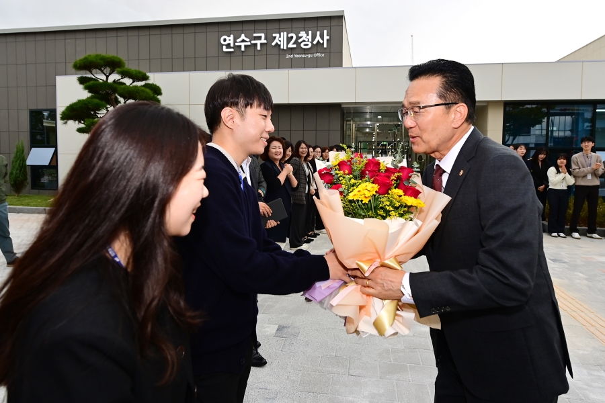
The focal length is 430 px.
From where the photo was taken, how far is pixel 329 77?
51.5 ft

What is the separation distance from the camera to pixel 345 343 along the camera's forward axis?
3908 mm

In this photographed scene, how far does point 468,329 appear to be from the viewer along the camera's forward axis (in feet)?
5.61

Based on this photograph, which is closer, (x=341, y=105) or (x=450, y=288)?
(x=450, y=288)

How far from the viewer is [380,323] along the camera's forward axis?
5.98 feet

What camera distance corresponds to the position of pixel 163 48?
65.1 ft

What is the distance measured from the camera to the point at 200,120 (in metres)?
16.8

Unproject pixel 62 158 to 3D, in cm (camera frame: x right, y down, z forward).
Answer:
(-1049, -190, 1866)

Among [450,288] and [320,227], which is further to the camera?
[320,227]

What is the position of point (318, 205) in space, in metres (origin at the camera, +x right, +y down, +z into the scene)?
(0.07, 0.02, 1.88)

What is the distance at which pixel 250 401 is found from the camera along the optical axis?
2924 mm

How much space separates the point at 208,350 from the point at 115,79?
1828 centimetres

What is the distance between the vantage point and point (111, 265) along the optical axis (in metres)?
0.98

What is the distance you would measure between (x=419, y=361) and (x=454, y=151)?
230cm

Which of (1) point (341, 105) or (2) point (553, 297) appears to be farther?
(1) point (341, 105)

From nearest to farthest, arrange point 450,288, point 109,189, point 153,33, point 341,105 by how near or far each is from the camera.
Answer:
point 109,189 → point 450,288 → point 341,105 → point 153,33

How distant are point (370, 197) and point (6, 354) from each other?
1323 millimetres

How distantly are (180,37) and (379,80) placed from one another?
32.7 feet

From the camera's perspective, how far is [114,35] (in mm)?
20406

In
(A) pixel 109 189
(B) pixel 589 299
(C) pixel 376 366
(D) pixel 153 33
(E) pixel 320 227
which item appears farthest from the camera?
(D) pixel 153 33

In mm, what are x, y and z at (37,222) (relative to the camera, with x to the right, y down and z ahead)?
(-796, 64, 1280)

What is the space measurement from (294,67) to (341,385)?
17.1m

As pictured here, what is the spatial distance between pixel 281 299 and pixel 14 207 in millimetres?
12413
